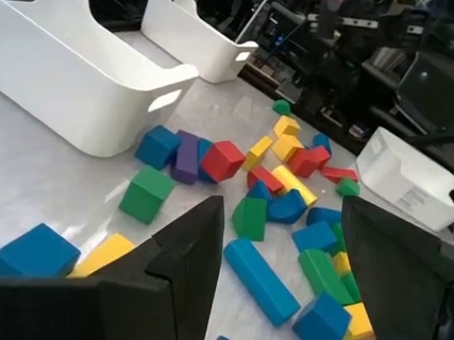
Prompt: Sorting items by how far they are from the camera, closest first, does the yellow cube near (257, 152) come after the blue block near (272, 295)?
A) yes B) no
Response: A)

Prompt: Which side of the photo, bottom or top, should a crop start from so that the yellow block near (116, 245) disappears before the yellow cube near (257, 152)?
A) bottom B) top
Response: A)

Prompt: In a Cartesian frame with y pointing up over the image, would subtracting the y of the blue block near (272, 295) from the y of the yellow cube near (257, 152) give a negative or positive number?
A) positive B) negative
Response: A)

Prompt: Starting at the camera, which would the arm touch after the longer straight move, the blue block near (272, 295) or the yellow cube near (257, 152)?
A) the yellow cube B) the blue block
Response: A)

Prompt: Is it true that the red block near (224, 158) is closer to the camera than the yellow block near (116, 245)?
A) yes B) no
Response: B)

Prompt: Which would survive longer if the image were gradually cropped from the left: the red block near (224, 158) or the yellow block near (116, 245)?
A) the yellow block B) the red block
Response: B)

